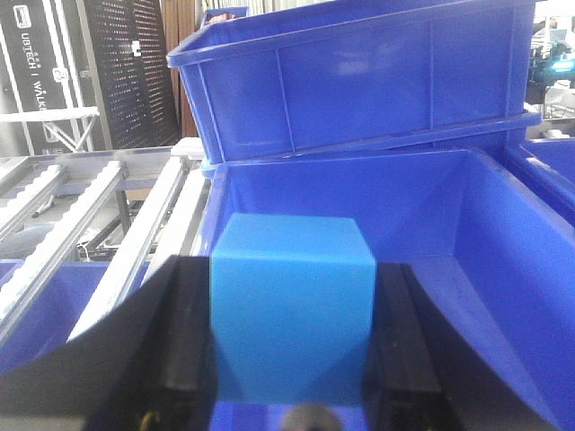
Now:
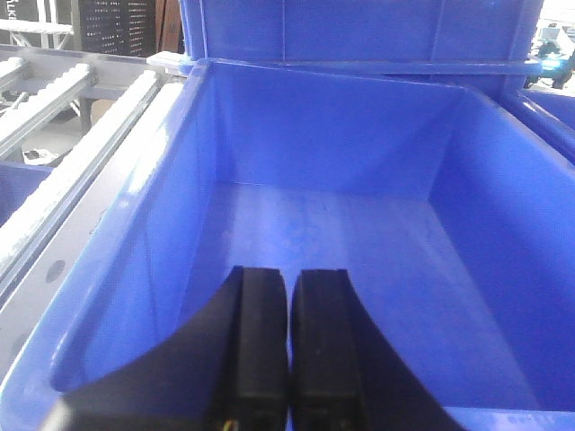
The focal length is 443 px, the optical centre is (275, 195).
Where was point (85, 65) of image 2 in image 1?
[116, 162]
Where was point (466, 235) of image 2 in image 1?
[495, 294]
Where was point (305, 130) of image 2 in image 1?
[324, 210]
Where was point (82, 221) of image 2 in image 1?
hidden
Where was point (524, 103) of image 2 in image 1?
[527, 159]
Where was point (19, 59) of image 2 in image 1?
[57, 166]
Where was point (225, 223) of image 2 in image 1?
hidden
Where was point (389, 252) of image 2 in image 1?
hidden
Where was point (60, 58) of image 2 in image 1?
[93, 159]
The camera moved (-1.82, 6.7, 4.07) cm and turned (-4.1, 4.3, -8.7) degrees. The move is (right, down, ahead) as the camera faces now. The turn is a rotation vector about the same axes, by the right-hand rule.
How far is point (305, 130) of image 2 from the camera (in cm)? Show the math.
Match in image 1: (324, 210)
Lens distortion: small
Corrected for the turn = (324, 210) rotated by (4.1, -4.3, 8.7) degrees = (290, 183)
Disparity in y = 183 - 130 = 53 px
Pixels from centre = 183 - 195 = -12 px
Depth = (focal length · move down - pixels from centre · move ahead) / disparity = (443 · 6.7 - (-12) · 4.07) / 53 = (2968.1 - (-48.84)) / 53 = 3016.94 / 53 = 56.9 cm
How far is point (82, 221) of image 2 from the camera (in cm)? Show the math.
Match in image 1: hidden, so can't triangulate
Depth by eye ≈ 47.3 cm
